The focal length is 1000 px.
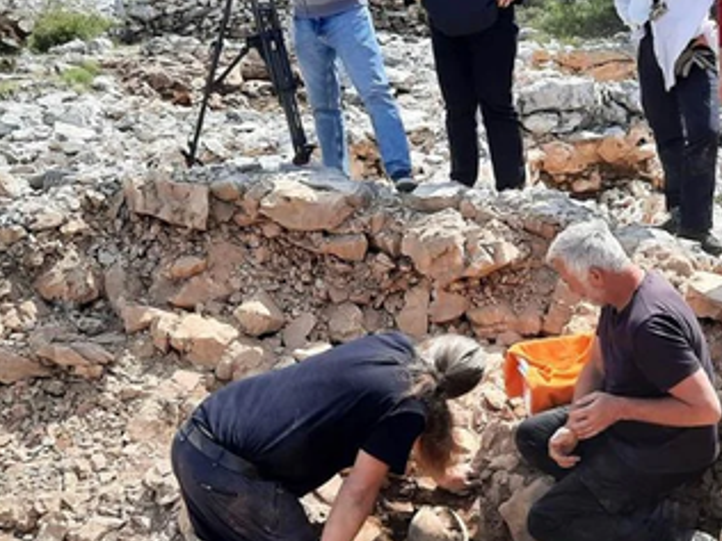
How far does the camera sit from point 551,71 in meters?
7.85

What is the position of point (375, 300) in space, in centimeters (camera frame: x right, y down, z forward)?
(8, 14, 470)

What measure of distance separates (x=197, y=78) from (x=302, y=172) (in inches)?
145

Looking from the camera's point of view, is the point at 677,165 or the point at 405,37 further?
the point at 405,37

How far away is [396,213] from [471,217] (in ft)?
1.14

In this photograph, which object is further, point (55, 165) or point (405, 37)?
point (405, 37)

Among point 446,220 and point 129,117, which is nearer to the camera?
point 446,220

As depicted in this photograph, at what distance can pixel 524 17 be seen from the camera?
11.5 m

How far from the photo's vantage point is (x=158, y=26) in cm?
1032

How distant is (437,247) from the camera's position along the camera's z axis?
443cm

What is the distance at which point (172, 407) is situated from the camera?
174 inches

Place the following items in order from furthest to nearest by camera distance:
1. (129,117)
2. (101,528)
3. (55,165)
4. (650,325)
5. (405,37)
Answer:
1. (405,37)
2. (129,117)
3. (55,165)
4. (101,528)
5. (650,325)

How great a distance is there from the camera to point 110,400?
15.0ft

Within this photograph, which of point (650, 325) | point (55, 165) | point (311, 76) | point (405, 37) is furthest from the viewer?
point (405, 37)

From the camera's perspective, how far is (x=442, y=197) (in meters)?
4.63

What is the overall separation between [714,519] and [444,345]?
116 cm

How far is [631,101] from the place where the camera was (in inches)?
251

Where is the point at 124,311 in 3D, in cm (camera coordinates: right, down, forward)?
(-106, 18, 481)

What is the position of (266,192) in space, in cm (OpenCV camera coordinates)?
(-43, -37, 480)

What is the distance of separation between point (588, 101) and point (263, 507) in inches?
157

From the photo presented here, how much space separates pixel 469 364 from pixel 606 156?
3234mm

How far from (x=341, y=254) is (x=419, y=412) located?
1740mm

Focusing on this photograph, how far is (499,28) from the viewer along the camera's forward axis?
14.2 feet
